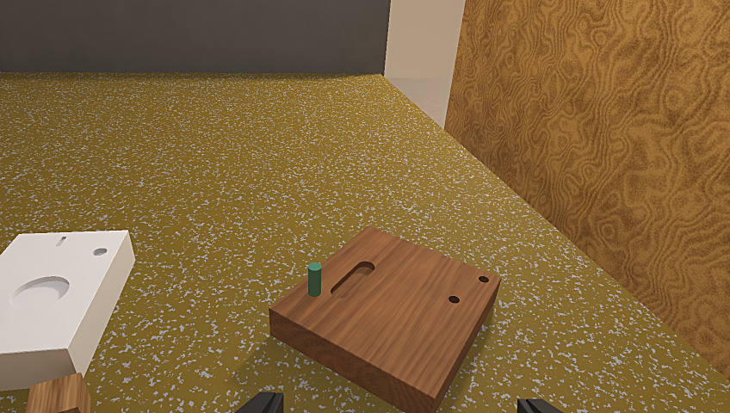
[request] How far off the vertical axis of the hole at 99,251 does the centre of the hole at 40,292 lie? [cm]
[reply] 6.1 cm
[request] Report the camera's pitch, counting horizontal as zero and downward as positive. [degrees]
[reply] 30°
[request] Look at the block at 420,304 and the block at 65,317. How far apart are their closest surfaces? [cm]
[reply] 14.2 cm
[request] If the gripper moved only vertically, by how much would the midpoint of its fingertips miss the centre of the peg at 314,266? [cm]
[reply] 22.3 cm
